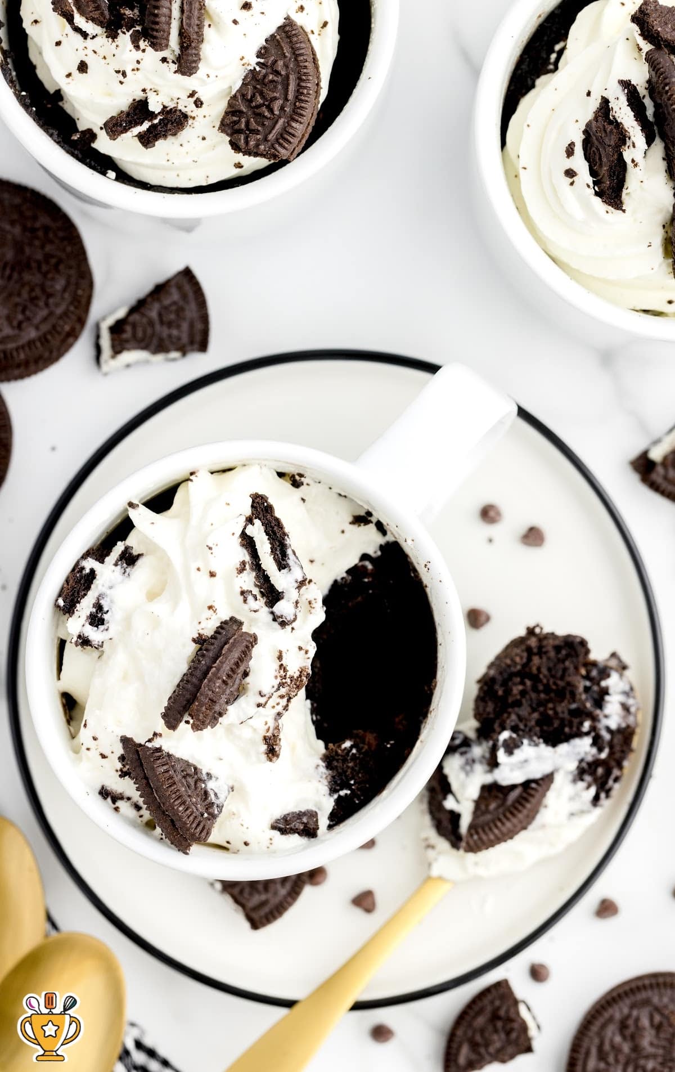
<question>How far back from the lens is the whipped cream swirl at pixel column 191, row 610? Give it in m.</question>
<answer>0.288 m.</answer>
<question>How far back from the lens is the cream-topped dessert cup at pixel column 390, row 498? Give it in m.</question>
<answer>0.287 m.</answer>
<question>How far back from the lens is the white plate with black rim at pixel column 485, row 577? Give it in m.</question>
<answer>0.351 m.</answer>
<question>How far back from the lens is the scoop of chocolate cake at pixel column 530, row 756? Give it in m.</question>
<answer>0.345 m.</answer>
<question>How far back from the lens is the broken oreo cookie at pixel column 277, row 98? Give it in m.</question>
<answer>0.290 m.</answer>
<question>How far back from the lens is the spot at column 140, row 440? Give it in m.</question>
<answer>0.345 m.</answer>
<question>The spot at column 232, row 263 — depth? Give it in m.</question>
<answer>0.356 m.</answer>
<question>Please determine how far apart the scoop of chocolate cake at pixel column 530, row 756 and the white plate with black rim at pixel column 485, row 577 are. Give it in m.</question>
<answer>0.043 m.</answer>
